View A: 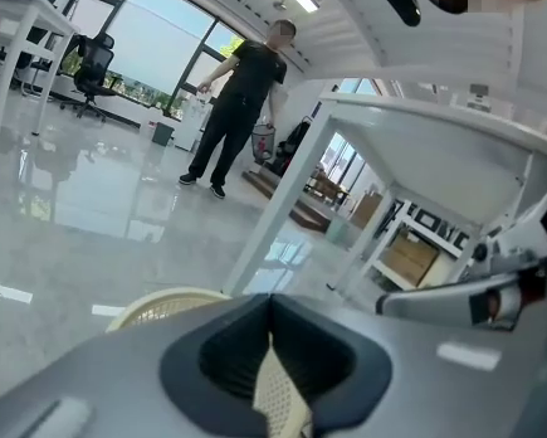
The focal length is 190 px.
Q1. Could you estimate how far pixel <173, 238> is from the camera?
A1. 800 millimetres

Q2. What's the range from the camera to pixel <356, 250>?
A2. 1078 millimetres

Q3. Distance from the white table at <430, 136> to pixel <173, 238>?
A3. 938 millimetres

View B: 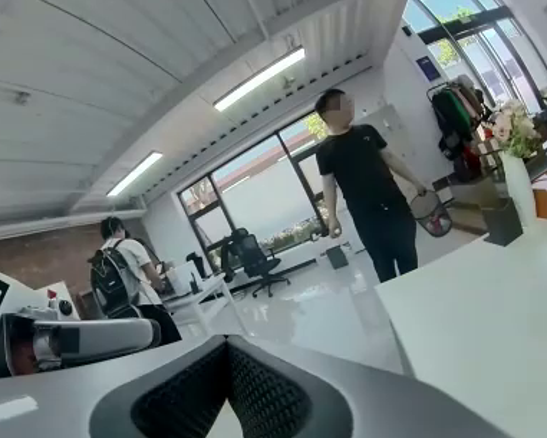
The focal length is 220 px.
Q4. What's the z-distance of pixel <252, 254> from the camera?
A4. 3682 millimetres

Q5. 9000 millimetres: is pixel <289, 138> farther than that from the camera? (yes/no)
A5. no

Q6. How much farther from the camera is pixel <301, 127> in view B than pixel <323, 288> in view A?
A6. 2853 millimetres

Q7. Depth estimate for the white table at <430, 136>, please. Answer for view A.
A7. 275 millimetres

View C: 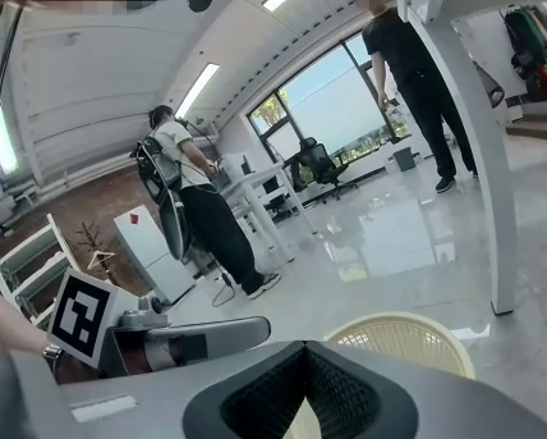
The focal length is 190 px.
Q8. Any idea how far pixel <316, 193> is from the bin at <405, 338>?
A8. 3889 millimetres

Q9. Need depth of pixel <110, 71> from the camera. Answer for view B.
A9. 1362 millimetres

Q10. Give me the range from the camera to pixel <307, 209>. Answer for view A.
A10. 2561 millimetres

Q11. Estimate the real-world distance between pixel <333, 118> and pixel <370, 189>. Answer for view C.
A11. 1902 millimetres

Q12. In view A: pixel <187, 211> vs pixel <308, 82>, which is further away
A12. pixel <308, 82>

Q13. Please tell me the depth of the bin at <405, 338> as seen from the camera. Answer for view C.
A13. 232 millimetres

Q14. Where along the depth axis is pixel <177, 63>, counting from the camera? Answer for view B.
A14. 1773 millimetres

